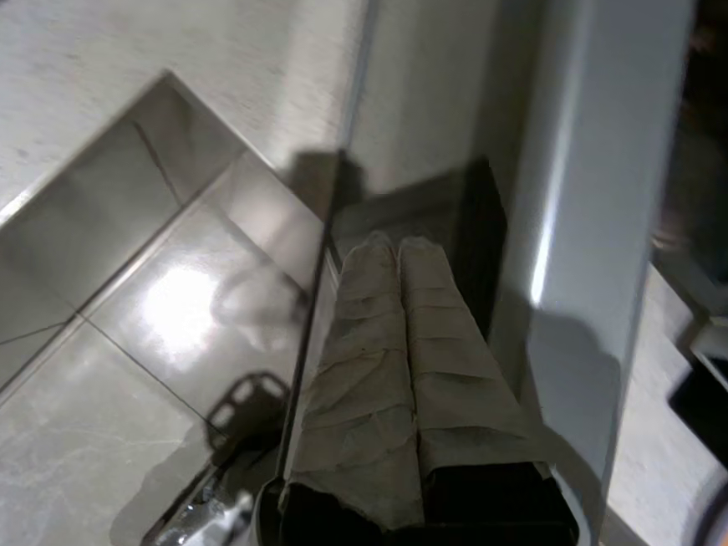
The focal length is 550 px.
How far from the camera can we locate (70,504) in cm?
111.5

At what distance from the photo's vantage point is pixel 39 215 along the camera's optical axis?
410 millimetres

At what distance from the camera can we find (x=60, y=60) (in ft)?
1.234

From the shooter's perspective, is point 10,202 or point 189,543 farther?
point 189,543

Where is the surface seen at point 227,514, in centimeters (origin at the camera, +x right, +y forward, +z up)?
(-24.7, 96.0, -43.7)

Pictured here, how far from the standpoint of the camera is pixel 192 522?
954 mm

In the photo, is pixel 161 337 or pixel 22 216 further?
pixel 161 337

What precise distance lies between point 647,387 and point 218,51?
0.457 meters

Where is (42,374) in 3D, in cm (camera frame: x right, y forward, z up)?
(-67.6, 110.5, -21.2)

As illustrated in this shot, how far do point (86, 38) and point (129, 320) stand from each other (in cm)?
87.3

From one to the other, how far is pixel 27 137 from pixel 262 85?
6.64 inches

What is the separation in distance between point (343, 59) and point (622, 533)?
468 millimetres

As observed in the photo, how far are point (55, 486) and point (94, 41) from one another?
41.64 inches

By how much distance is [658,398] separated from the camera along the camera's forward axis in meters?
0.492

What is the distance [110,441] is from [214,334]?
0.315m

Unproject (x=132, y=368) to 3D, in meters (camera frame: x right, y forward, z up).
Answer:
(-0.503, 1.153, -0.207)

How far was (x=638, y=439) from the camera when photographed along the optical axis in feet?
1.590

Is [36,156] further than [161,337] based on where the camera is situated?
No

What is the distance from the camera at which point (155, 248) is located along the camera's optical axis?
116.3 cm

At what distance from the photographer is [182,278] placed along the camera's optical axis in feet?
3.868

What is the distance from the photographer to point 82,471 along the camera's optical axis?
112.3cm
